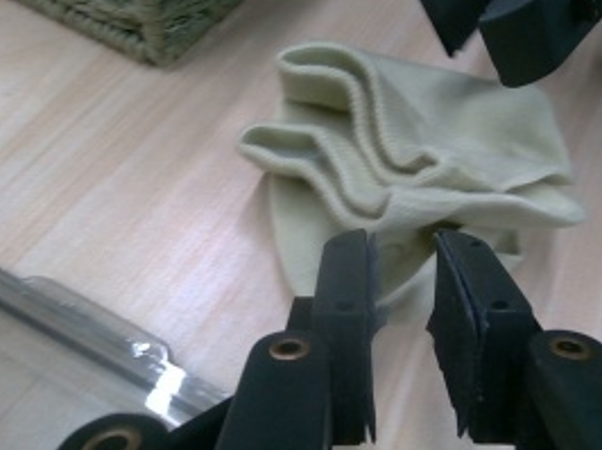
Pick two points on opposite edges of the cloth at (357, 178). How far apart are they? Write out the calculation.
Actual size ≈ 8.8 cm
Endpoints: (240, 152), (569, 225)
Size in the image = √((569 − 240)² + (225 − 152)²) = 337 px
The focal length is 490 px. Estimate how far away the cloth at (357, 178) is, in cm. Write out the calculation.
Depth = focal length × actual size / size in the image = 490 × 8.8 / 337 = 12.8 cm
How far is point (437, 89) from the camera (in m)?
0.15
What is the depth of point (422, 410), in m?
0.13
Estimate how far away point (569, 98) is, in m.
0.21
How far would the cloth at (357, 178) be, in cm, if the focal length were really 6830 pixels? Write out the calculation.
Depth = focal length × actual size / size in the image = 6830 × 8.8 / 337 = 178.4 cm
